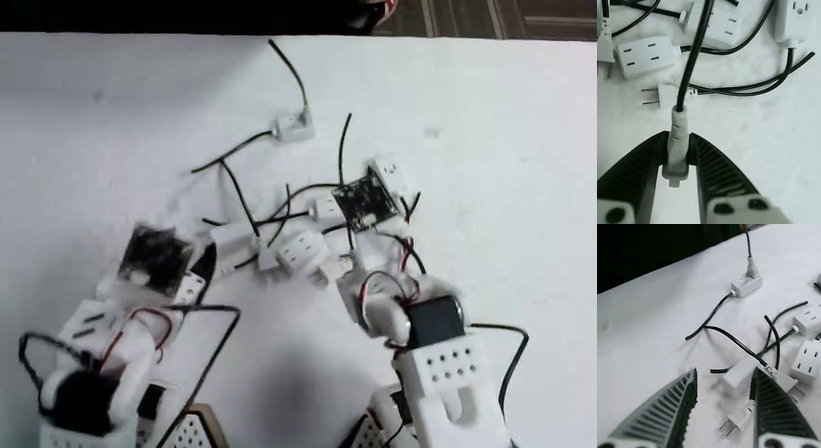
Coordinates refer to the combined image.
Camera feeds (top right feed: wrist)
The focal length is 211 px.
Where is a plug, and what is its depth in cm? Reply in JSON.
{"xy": [675, 163], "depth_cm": 12.4}
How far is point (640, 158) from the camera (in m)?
0.107
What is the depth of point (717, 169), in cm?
10.0
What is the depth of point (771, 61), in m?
0.215
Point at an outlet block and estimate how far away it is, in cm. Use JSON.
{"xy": [646, 54], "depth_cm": 18.7}
